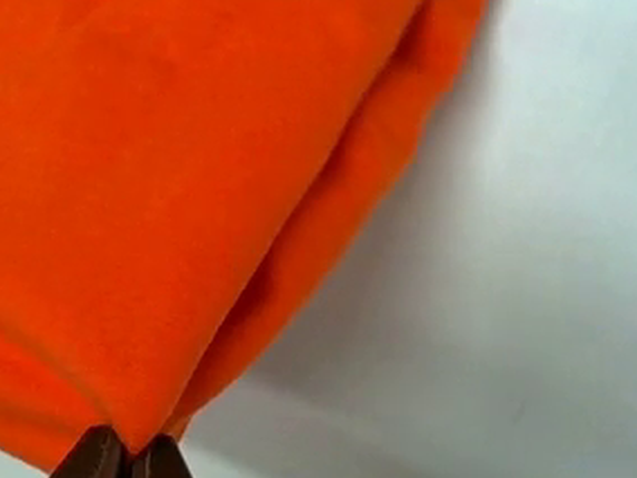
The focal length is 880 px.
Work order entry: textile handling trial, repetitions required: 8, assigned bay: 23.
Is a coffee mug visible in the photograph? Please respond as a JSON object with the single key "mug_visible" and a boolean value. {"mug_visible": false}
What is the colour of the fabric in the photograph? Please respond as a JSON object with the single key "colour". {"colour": "orange"}
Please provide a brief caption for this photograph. Gripper holding folded fabric
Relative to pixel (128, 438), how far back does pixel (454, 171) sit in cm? Approximately 7.6 cm.
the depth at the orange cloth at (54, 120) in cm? Approximately 20.3 cm.
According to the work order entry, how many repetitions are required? The work order entry requires 8 repetitions.
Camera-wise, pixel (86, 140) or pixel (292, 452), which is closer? Pixel (86, 140).
